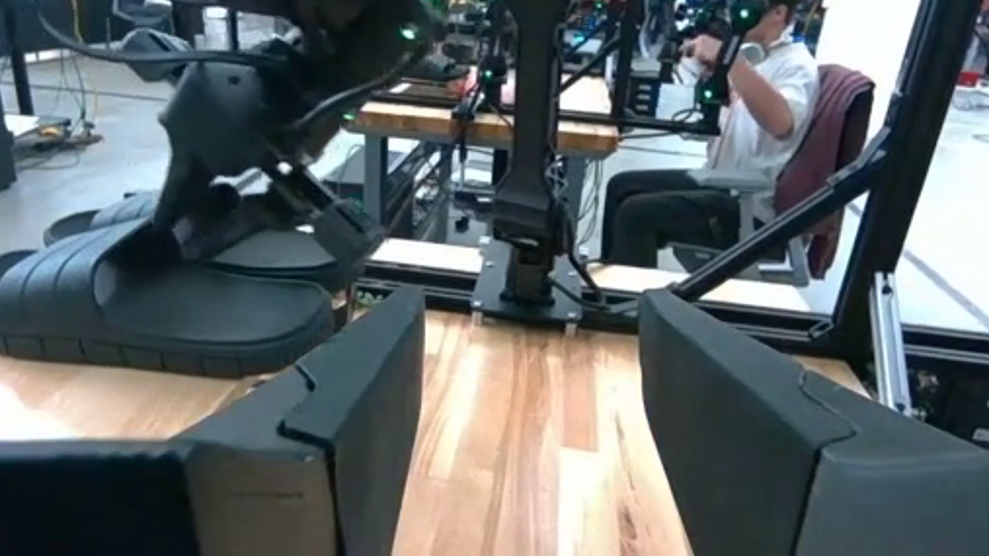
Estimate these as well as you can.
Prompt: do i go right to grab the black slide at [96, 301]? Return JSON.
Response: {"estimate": false}

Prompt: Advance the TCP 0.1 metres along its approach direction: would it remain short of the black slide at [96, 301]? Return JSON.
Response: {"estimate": true}

